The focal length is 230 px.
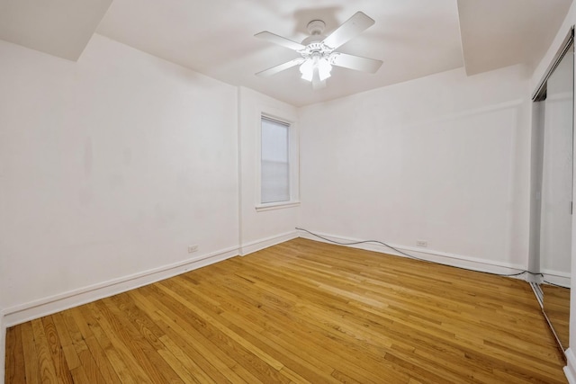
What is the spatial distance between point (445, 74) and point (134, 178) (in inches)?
151

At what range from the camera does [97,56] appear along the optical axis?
213 cm

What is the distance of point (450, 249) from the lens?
294 centimetres

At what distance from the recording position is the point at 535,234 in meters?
2.41

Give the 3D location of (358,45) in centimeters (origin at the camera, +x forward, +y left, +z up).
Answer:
(230, -70, 146)

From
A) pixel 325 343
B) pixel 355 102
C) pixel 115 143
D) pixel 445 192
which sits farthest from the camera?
pixel 355 102

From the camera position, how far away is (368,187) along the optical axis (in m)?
3.61

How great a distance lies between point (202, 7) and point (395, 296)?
2967 mm

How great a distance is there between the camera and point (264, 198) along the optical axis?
3.96m

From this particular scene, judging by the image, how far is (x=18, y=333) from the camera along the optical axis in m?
1.68

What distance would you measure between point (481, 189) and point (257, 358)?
298cm

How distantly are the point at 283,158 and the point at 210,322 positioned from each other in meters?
3.09

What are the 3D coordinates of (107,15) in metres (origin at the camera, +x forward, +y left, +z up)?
(1.89, 1.47, 1.44)

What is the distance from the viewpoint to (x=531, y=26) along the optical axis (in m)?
1.77

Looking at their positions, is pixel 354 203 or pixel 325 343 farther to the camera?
pixel 354 203

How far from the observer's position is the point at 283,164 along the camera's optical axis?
4336 millimetres

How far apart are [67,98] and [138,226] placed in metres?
1.28

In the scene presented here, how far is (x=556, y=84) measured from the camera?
182cm

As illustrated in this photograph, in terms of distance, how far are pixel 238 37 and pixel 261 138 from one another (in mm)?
1788

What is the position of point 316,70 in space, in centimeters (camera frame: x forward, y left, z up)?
(227, -28, 119)

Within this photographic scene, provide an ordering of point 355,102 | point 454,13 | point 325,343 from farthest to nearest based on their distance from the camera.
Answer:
point 355,102
point 454,13
point 325,343

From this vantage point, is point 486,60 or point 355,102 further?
point 355,102

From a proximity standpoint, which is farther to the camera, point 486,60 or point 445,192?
point 445,192
